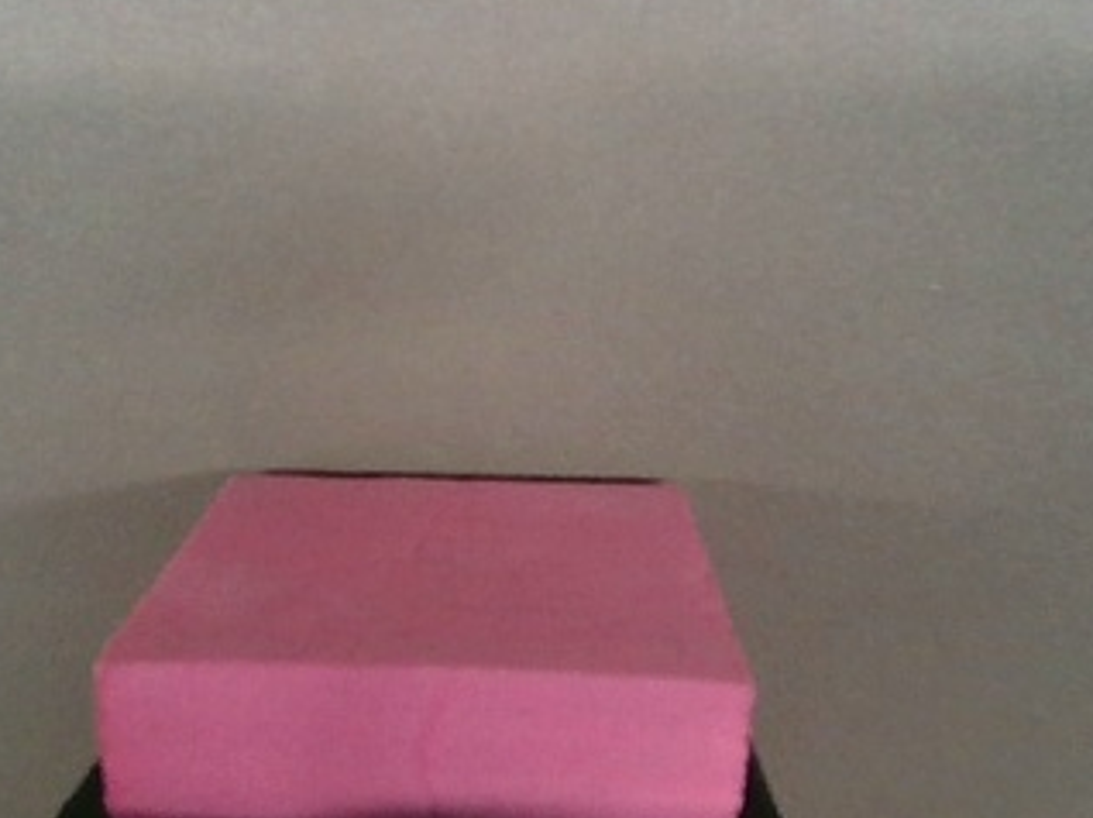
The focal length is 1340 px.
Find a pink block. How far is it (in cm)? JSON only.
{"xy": [424, 723], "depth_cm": 12.1}
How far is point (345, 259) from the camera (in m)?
0.172
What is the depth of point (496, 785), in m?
0.122
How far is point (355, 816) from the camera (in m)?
0.123
